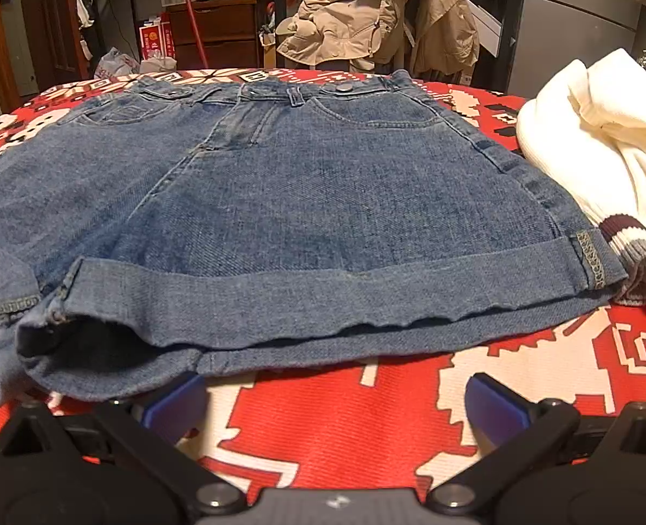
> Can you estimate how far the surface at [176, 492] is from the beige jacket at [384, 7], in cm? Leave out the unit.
110.5
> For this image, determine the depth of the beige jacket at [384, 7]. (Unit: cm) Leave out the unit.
88.9
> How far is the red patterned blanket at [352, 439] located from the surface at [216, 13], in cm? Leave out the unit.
198.0
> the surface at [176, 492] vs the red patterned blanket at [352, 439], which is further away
red patterned blanket at [352, 439]
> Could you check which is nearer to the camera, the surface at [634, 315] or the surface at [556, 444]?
surface at [556, 444]
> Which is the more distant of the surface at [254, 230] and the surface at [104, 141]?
surface at [104, 141]
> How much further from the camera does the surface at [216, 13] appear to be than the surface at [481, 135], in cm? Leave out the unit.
128.8
